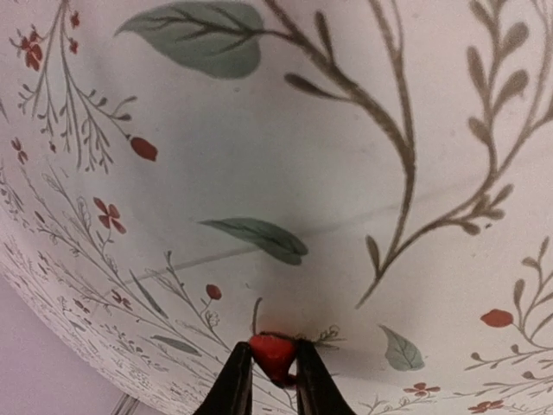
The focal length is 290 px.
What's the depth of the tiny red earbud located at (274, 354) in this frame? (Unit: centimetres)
I'd estimate 8.3 centimetres.
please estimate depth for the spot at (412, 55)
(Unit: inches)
1.4 inches from the camera.
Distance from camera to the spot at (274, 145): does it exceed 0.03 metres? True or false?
true
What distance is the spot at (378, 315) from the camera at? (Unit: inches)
About 2.8 inches from the camera.
